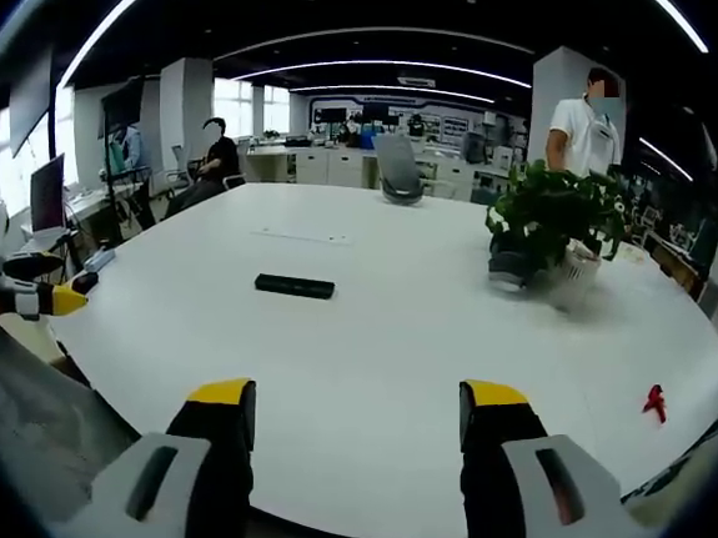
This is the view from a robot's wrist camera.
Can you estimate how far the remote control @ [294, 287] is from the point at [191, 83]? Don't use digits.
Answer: four hundred fifty-three centimetres
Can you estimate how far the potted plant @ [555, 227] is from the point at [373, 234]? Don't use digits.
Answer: forty-seven centimetres
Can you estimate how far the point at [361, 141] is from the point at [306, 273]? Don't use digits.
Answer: three hundred seven centimetres
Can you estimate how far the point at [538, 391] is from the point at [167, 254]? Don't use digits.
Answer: eighty-five centimetres
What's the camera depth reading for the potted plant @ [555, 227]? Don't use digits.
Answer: forty-five centimetres
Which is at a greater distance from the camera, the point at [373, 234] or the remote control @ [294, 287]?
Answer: the point at [373, 234]
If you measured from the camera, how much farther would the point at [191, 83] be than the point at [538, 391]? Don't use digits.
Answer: two hundred forty-eight centimetres
